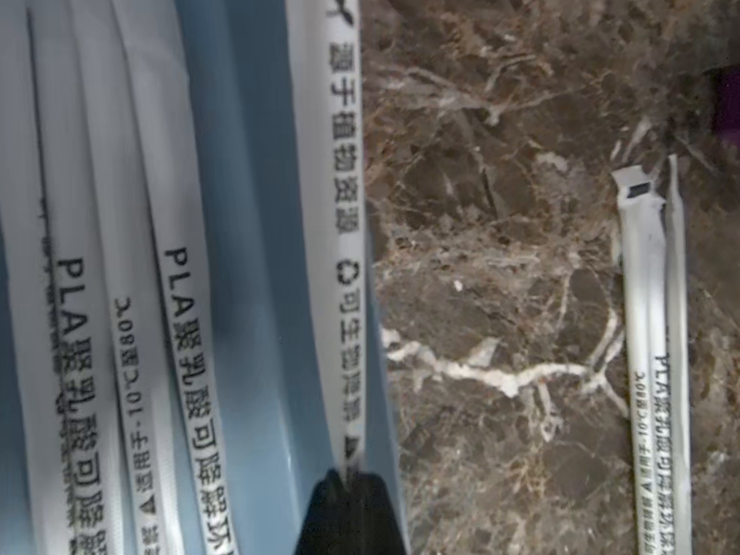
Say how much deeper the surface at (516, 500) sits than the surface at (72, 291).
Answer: 8.5 cm
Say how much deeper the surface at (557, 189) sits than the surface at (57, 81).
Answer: 8.7 cm
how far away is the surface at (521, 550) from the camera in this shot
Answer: 19.3 cm
